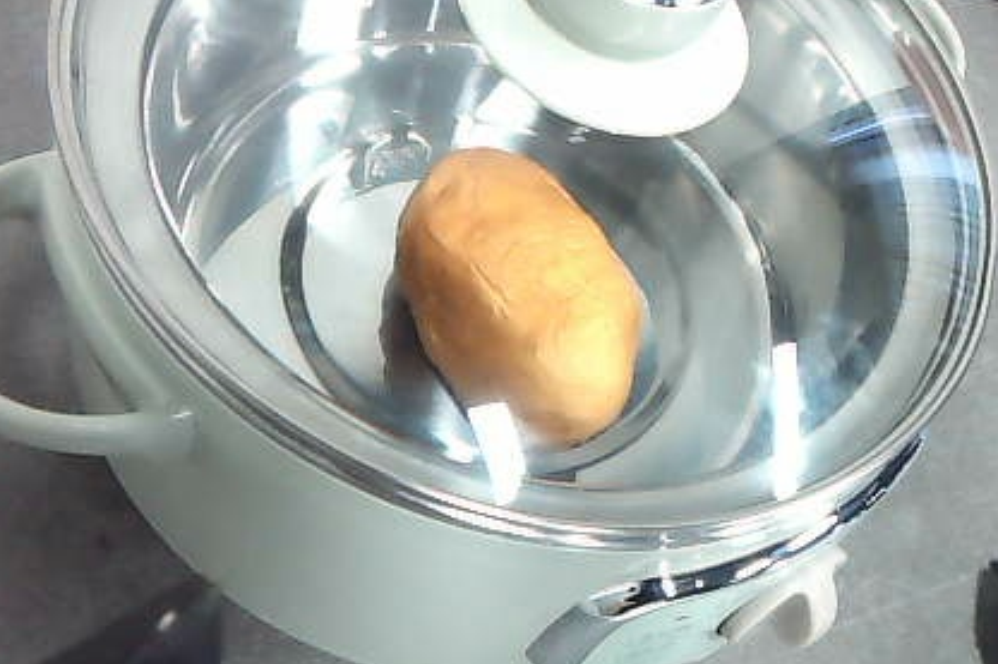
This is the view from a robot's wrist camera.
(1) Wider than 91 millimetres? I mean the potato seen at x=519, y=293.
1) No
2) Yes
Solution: 1
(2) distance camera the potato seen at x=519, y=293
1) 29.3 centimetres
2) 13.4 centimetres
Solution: 1
